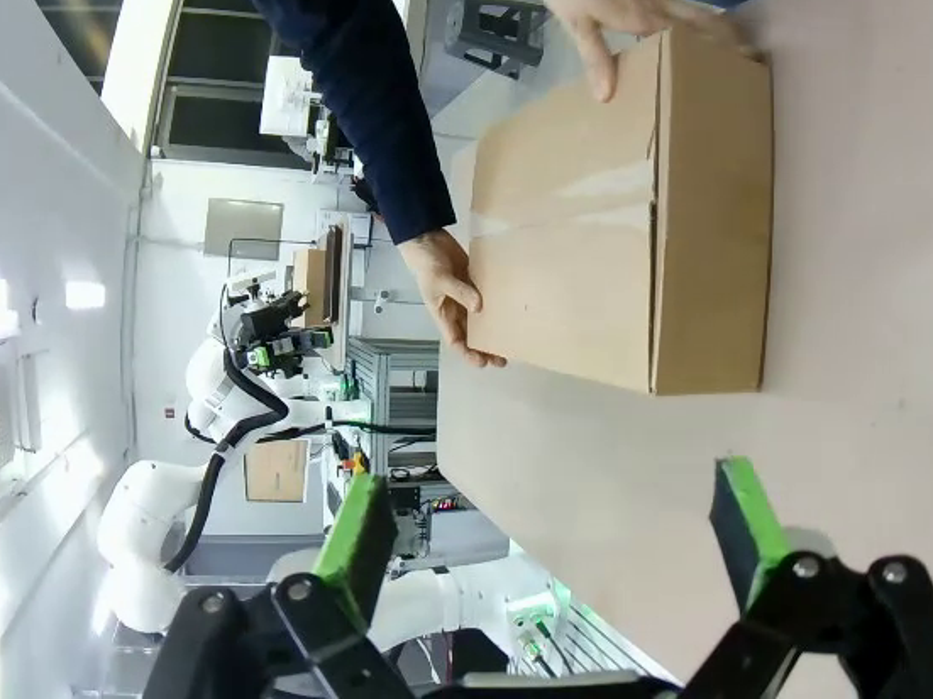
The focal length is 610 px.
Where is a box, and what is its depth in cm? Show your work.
Location: (635, 244)
Opposite edges: (615, 385), (625, 50)
Size in pixels = √((625 - 615)² + (385 - 50)²) = 335 px
True size ≈ 23.5 cm
Distance = focal length × true size / size in pixels = 610 × 23.5 / 335 = 42.8 cm
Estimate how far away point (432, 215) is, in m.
0.650
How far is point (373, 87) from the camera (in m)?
0.589
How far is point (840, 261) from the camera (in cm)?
36.5
